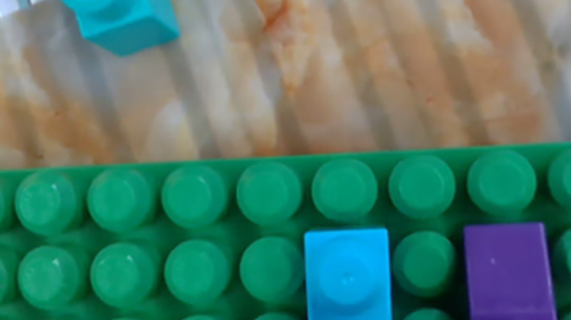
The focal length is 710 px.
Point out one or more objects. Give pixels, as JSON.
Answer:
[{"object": "purple brick", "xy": [511, 305]}]

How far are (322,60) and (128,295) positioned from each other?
0.513 feet

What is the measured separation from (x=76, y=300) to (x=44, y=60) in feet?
0.537

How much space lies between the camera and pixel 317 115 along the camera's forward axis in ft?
1.092

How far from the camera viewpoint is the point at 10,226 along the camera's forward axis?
24.2cm

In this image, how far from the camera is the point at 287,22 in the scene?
338 millimetres

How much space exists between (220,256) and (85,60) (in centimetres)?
17.5

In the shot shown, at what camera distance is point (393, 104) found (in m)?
0.326

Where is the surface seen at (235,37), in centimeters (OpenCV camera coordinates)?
(-2.3, -5.8, 34.3)

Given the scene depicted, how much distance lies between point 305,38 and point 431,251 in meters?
0.161

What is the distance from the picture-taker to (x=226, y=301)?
0.223 meters

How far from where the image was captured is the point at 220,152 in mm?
341

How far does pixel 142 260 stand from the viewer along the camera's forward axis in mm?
224

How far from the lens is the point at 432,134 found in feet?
1.057

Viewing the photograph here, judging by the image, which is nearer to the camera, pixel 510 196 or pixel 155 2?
pixel 510 196

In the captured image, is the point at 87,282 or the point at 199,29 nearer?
the point at 87,282

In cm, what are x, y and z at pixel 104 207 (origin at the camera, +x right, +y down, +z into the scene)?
(-5.5, 1.5, 22.5)

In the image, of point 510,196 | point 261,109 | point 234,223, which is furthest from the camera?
point 261,109
